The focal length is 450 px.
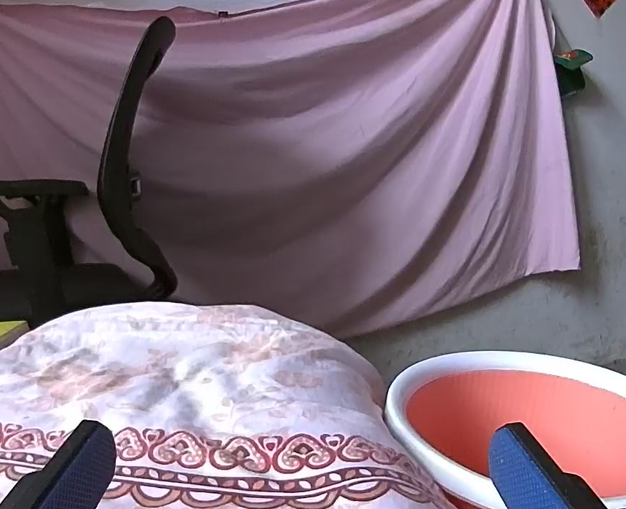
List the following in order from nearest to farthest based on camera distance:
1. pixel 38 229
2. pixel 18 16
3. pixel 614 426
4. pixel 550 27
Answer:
pixel 614 426 < pixel 38 229 < pixel 18 16 < pixel 550 27

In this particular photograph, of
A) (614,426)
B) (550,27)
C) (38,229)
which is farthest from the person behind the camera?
(550,27)

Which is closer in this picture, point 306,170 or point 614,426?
point 614,426

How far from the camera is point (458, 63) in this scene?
121.1cm

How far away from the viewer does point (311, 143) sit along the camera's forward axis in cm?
116.3

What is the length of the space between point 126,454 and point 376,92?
3.834ft

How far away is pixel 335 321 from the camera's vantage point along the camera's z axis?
1.22 m

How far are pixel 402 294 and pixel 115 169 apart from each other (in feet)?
2.81

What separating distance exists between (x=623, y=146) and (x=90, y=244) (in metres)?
1.83

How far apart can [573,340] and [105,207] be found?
153.8 cm

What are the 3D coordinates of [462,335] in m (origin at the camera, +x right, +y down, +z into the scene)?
(0.473, 0.248, 1.339)

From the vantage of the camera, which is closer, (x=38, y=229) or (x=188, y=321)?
(x=188, y=321)

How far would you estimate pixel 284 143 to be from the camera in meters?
1.15

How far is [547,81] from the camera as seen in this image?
48.00 inches

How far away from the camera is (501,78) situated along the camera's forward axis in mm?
1222

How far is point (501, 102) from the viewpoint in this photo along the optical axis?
123.0 cm

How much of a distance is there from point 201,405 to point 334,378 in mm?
107

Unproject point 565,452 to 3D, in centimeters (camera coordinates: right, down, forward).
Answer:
(26.6, 19.8, 37.7)

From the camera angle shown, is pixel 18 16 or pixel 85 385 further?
pixel 18 16

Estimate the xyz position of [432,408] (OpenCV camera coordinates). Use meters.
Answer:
(0.111, 0.140, 0.383)

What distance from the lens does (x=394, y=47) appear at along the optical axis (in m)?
1.19

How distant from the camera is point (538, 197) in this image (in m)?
1.29

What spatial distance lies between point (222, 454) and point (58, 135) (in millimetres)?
1112
